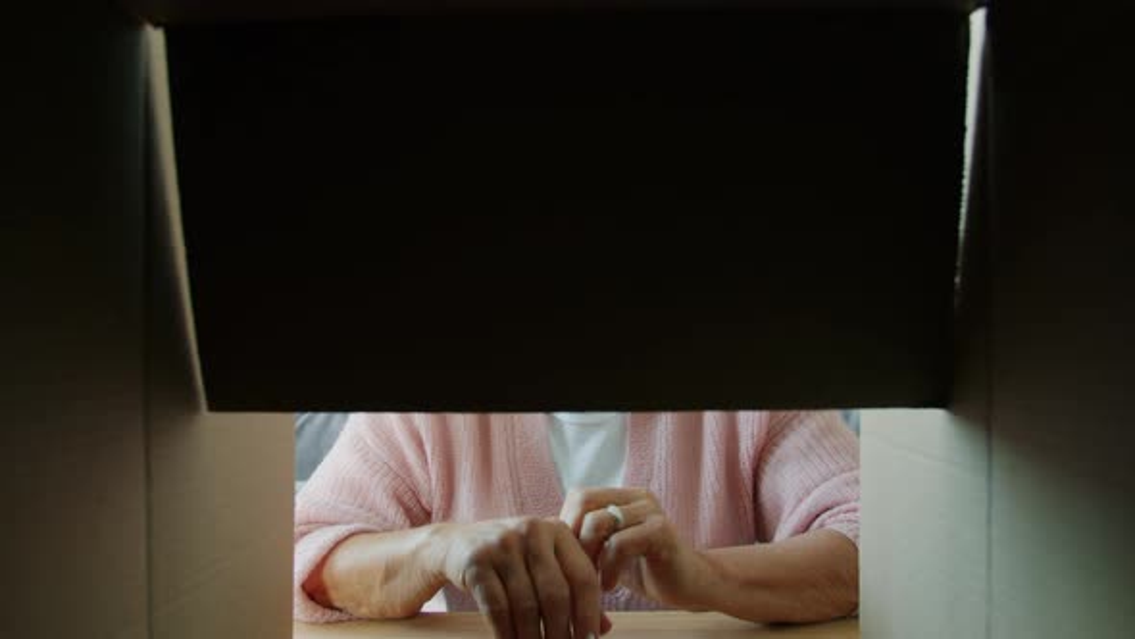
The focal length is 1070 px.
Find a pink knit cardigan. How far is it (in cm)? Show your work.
Location: (522, 482)
Opposite edges: (299, 497), (857, 466)
Size in pixels = √((857 - 299)² + (497 - 466)²) = 559 px
Physical size ≈ 56.0 cm
Depth = focal length × physical size / size in pixels = 1070 × 56.0 / 559 = 107.2 cm
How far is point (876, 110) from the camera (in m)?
0.478
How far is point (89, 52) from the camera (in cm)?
45.2
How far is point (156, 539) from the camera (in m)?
0.487
